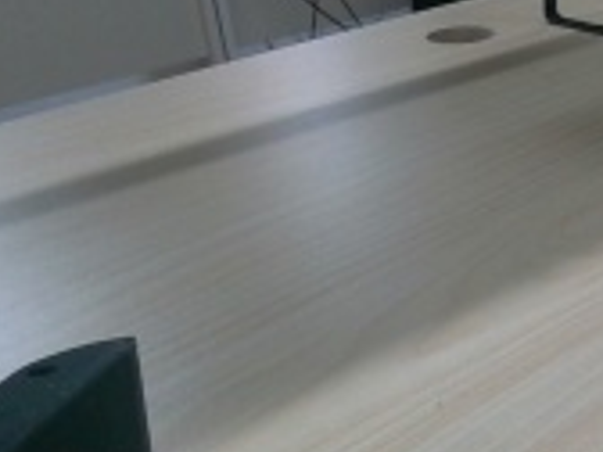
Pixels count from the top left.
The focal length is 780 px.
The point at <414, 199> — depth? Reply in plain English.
41.0 cm or so.
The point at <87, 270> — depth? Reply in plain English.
39.1 cm or so.
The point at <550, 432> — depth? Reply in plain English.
23.8 cm or so.
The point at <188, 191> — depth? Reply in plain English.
46.0 cm or so.
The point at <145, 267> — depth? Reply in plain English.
38.5 cm or so.
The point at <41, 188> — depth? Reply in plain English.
49.3 cm or so.
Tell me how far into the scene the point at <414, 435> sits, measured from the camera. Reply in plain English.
Looks like 24.9 cm.
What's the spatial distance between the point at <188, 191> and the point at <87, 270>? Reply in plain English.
About 8.8 cm apart.
